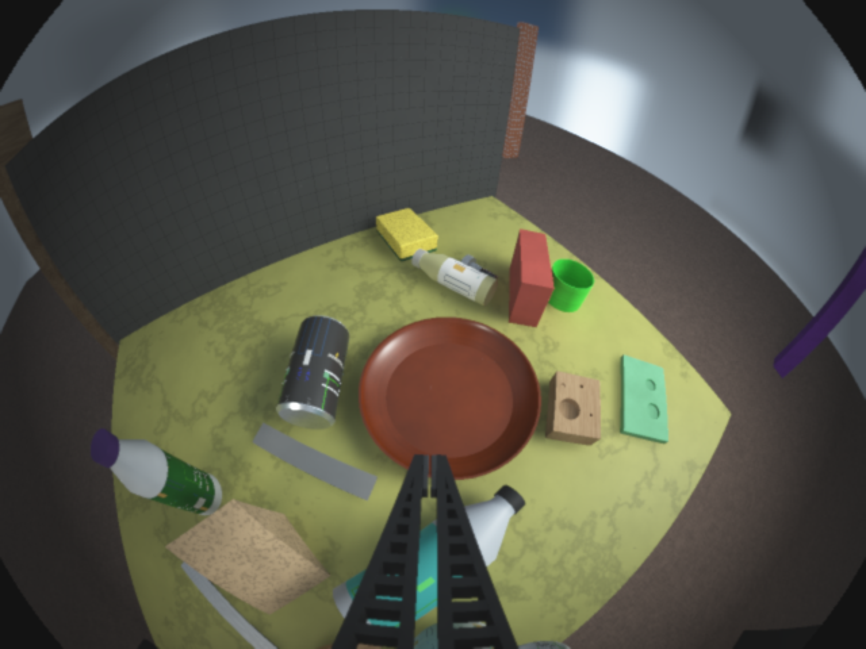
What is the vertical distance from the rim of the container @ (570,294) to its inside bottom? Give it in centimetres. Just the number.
5
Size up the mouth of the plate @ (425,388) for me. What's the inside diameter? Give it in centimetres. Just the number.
21
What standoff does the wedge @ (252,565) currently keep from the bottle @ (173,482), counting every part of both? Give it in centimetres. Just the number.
5
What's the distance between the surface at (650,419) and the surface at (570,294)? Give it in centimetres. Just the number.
22
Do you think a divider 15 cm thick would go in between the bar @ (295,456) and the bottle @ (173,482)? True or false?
False
